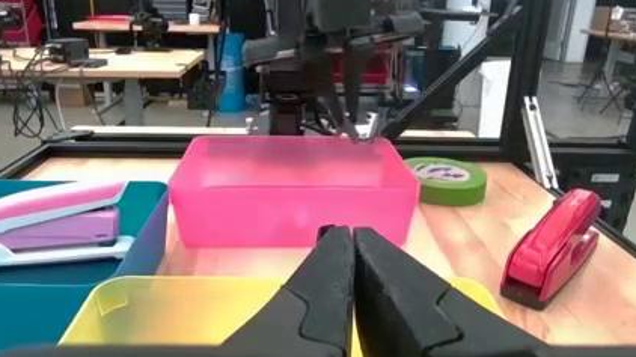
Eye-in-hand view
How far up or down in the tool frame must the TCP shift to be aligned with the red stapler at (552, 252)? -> Down by 0.154 m
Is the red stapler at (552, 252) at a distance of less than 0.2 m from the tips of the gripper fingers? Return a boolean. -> False
